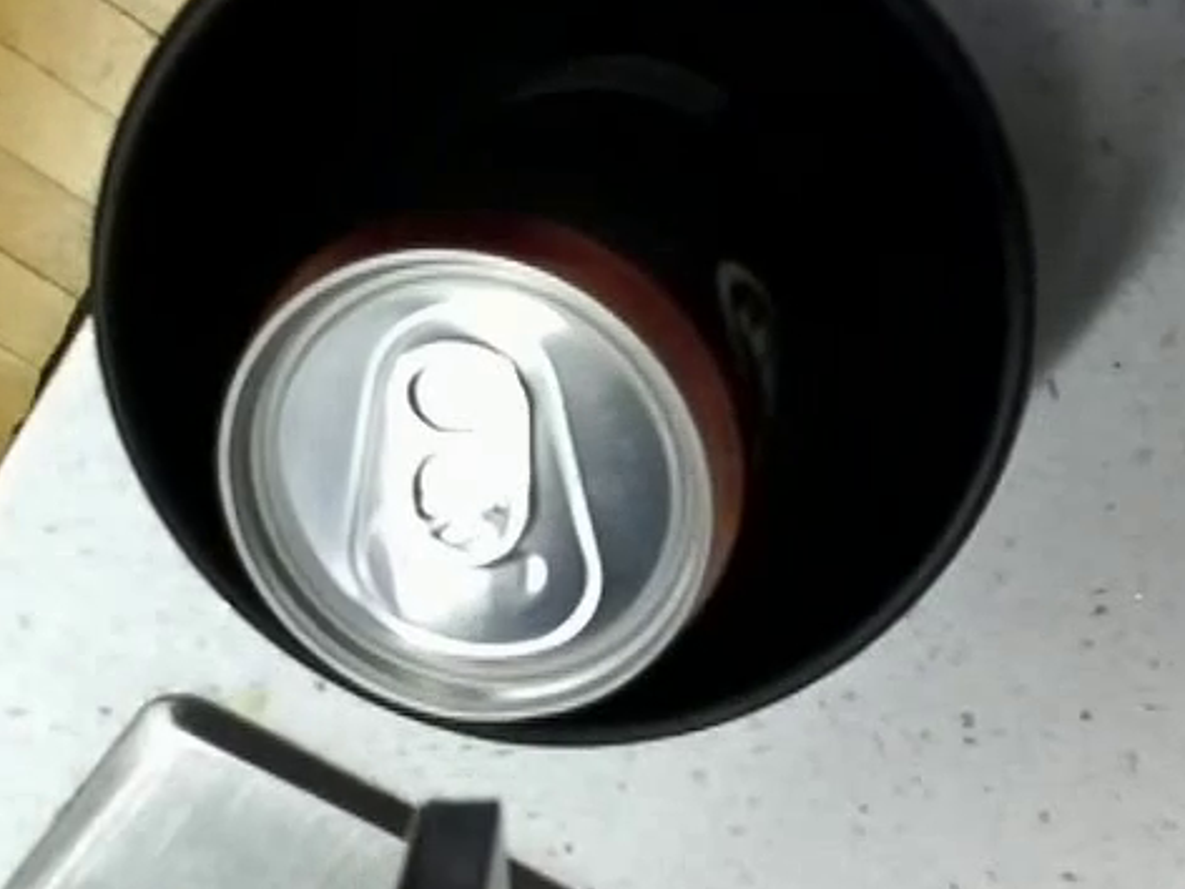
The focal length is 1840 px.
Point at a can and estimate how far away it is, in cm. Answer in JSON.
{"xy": [475, 453], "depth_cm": 19.3}
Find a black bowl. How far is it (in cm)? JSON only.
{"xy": [553, 26], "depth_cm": 25.5}
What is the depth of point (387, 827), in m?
0.341
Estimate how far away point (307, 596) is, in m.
0.209
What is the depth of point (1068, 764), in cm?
33.1
